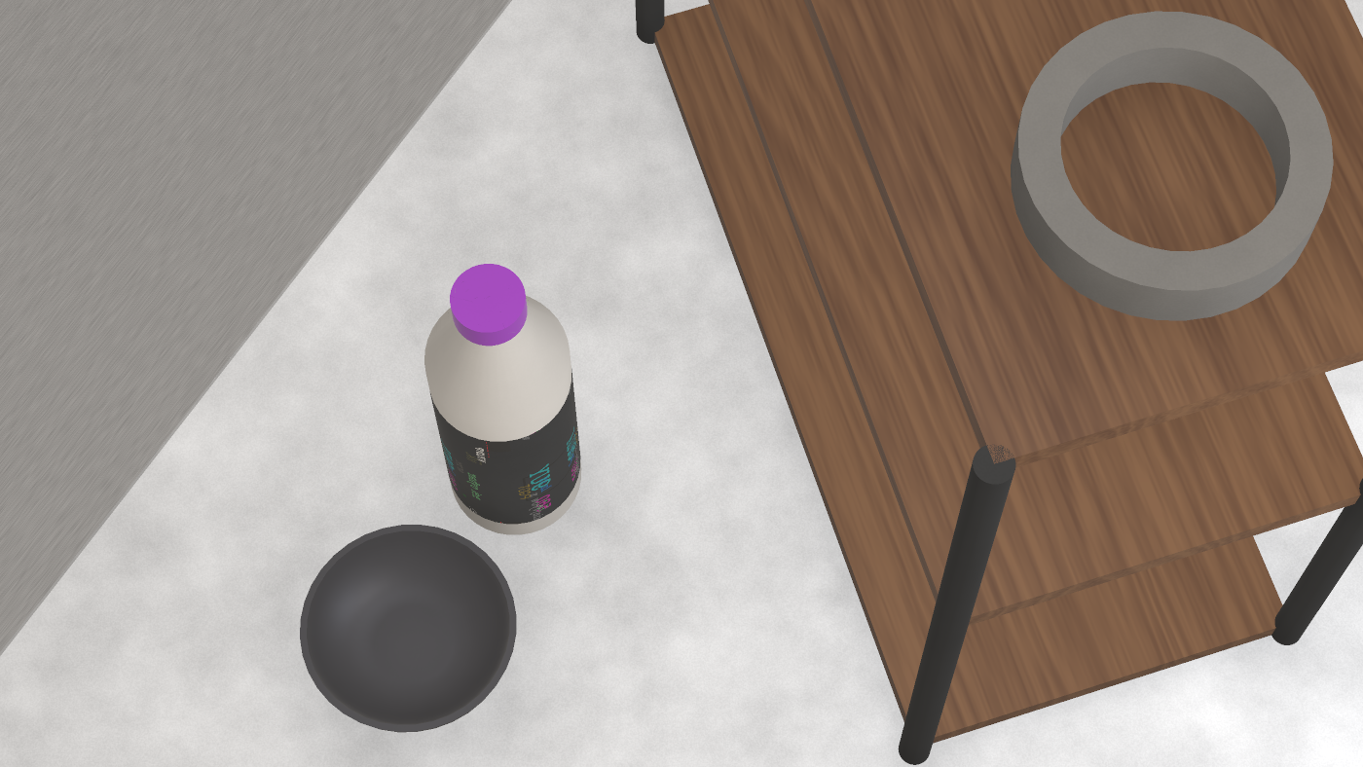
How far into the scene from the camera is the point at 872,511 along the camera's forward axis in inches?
49.55

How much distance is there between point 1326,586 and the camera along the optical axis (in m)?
1.168

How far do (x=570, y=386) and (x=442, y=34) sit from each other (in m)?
1.013

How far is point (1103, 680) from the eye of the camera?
4.027 feet

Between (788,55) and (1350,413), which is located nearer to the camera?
(788,55)

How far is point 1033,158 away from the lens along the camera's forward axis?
3.019 feet

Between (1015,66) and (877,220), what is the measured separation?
6.89 inches

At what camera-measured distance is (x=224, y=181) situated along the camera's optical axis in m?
2.090

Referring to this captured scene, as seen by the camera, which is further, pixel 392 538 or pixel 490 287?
pixel 392 538

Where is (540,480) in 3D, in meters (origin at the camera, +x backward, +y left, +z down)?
(-1.212, 0.061, 0.042)

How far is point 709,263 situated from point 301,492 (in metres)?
0.220

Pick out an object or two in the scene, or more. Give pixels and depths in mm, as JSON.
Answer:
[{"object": "bowl", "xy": [408, 628], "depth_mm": 1244}]

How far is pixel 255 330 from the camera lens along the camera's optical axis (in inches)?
51.39

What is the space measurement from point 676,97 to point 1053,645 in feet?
1.070

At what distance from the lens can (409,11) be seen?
2.146m

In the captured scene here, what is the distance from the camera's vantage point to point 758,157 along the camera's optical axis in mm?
1328

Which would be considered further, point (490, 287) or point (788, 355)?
point (788, 355)

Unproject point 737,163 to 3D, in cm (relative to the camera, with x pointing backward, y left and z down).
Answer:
(-132.7, -2.7, -10.5)
